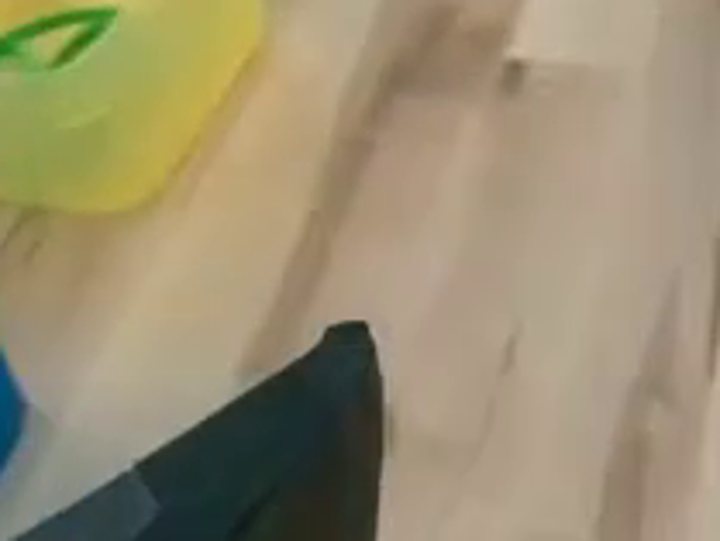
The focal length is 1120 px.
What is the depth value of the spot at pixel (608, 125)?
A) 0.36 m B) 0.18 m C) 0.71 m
A

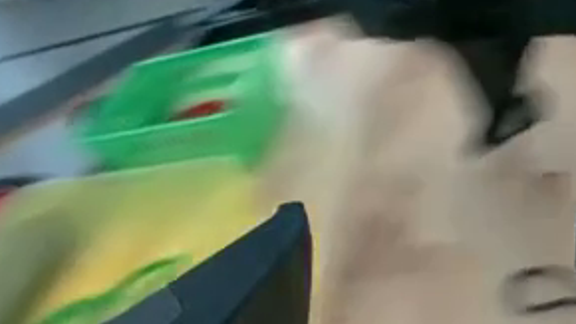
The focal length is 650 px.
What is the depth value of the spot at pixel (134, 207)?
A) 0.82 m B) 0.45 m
B

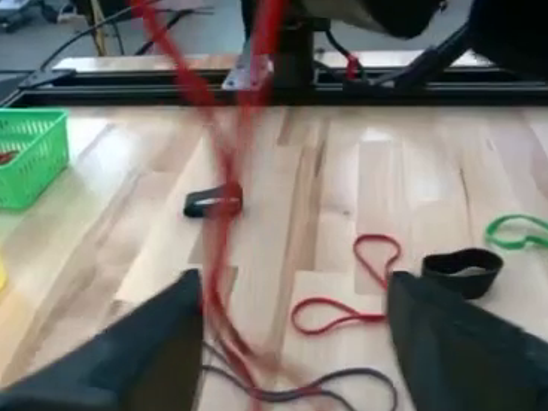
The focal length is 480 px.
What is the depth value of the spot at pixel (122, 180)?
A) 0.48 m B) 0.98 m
A

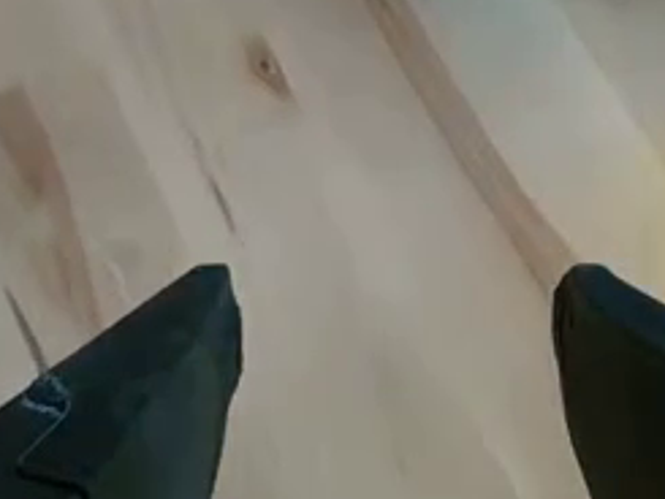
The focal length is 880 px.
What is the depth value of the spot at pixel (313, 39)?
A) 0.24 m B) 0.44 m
A

